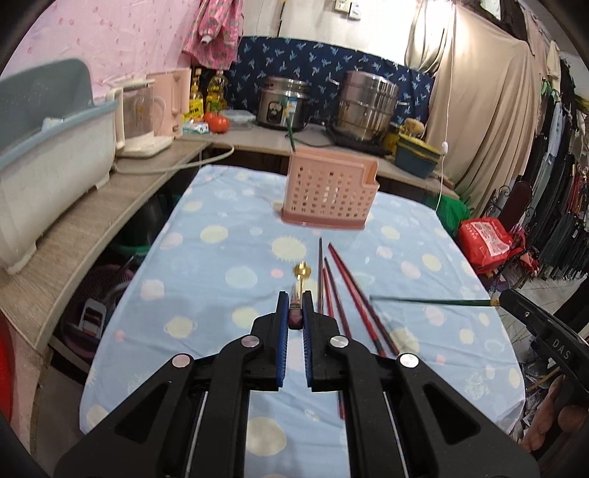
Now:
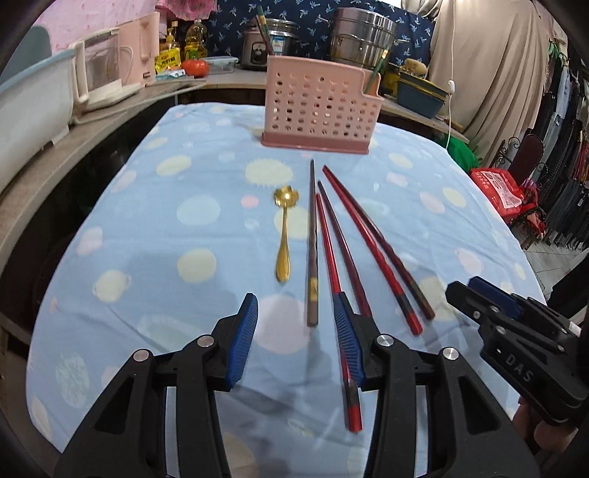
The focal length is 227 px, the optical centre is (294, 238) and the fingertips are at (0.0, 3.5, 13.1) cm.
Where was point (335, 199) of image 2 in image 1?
[336, 272]
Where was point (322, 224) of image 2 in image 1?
[327, 291]
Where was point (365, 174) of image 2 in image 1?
[360, 249]
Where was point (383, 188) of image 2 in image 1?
[372, 261]
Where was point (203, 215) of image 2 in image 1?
[245, 281]
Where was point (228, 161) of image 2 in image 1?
[257, 235]
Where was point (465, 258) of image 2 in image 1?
[430, 313]
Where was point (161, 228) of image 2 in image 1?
[214, 287]
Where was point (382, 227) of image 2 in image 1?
[368, 292]
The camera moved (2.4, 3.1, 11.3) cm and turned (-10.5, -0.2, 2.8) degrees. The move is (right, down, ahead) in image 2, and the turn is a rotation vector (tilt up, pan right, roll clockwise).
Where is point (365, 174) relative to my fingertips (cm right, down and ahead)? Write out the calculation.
Match in image 1: (360, 249)
Lens distortion: too large to triangulate
Depth by eye ≈ 31.2 cm
Right of the camera ≈ 10.3 cm
Down from the camera ≈ -9.4 cm
From the fingertips = (right, down, depth) - fingertips = (10.3, -9.4, 31.2) - (0.0, 3.5, 13.1) = (10.3, -12.9, 18.1) cm
Between the fingers? no
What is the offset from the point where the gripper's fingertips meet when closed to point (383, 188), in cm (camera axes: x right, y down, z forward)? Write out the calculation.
Match in image 1: (372, 261)
Lens distortion: too large to triangulate
Depth by eye ≈ 29.4 cm
Right of the camera ≈ 12.3 cm
Down from the camera ≈ -6.9 cm
From the fingertips = (right, down, depth) - fingertips = (12.3, -6.9, 29.4) - (0.0, 3.5, 13.1) = (12.3, -10.4, 16.3) cm
Between the fingers? no
